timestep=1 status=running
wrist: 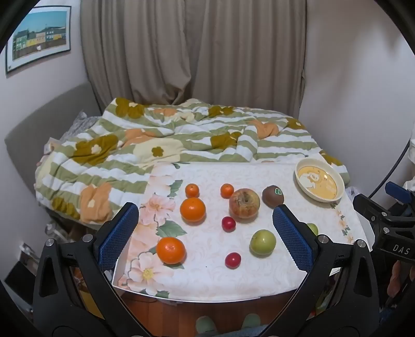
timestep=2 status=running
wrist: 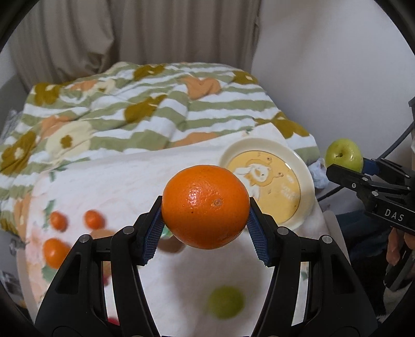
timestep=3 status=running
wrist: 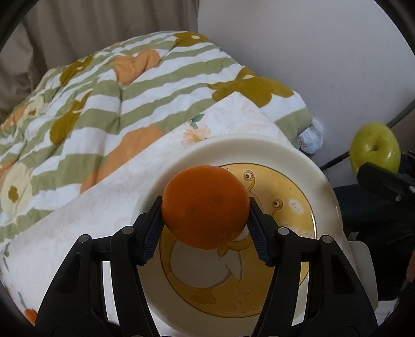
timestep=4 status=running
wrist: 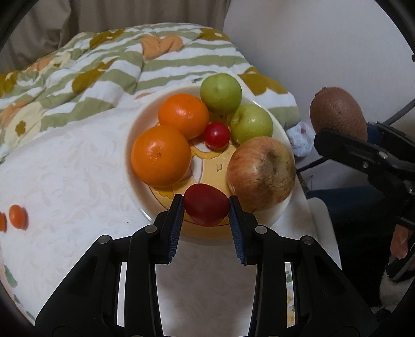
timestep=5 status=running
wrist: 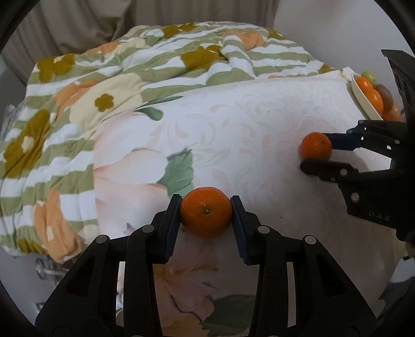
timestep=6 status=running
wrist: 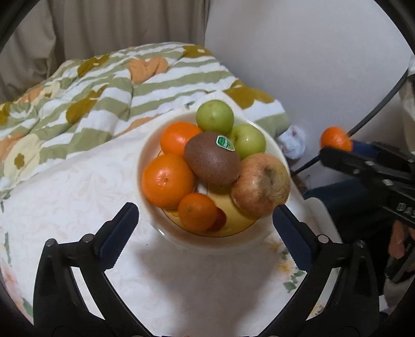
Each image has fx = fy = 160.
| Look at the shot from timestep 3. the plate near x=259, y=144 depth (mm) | 150 |
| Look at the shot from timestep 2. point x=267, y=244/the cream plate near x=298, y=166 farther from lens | cream plate near x=298, y=166 |
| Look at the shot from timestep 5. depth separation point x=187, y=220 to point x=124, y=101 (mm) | 341 |
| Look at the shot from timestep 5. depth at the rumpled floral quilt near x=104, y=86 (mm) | 418 |
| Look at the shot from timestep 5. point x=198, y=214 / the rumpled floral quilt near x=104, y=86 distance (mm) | 549 |
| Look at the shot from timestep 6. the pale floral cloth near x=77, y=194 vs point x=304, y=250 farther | pale floral cloth near x=77, y=194 |
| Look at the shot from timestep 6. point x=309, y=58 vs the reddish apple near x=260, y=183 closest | reddish apple near x=260, y=183 |
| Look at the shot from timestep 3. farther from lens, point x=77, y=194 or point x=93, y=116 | point x=93, y=116 |
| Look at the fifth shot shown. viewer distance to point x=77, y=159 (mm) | 357 |
